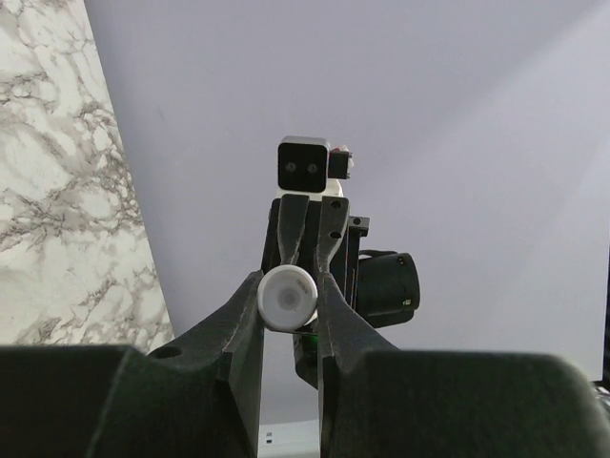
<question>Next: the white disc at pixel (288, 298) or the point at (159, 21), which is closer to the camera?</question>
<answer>the white disc at pixel (288, 298)</answer>
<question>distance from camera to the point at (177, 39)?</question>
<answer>27.5 inches</answer>
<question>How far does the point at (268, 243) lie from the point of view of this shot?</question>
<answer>11.3 inches</answer>
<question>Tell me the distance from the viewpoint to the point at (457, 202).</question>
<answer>30.0 inches</answer>
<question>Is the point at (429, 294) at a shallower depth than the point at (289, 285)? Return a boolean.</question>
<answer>false</answer>
